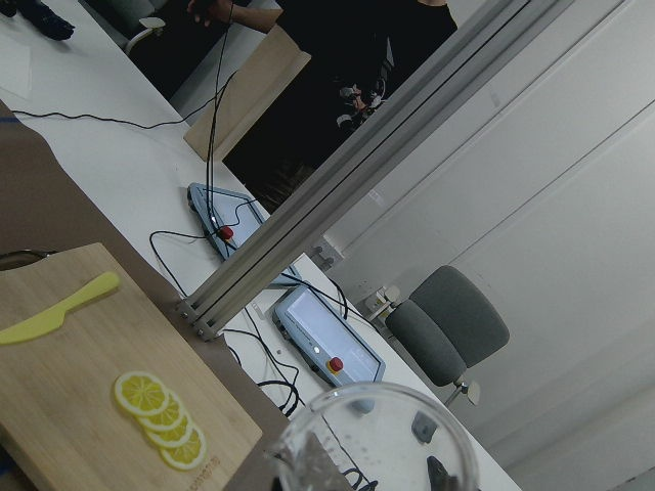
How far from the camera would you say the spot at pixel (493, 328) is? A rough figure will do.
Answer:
2.1 m.
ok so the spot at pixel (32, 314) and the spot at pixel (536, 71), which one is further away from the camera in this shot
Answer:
The spot at pixel (536, 71).
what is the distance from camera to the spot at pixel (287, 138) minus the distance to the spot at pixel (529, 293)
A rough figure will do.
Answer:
-0.9 m.
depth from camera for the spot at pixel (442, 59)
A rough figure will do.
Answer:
0.5 m.
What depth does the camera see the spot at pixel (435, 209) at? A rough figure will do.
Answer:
2.5 m.
